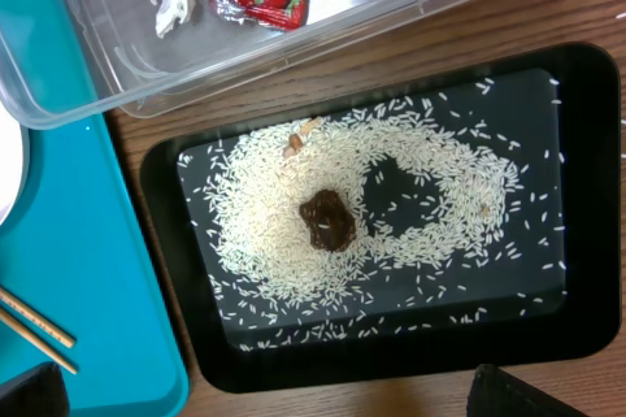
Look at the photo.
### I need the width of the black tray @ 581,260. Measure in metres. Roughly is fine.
0.20 metres wide.

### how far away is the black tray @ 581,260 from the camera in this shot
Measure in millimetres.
That's 271 millimetres.

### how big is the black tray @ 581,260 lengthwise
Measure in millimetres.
Estimated 287 millimetres.

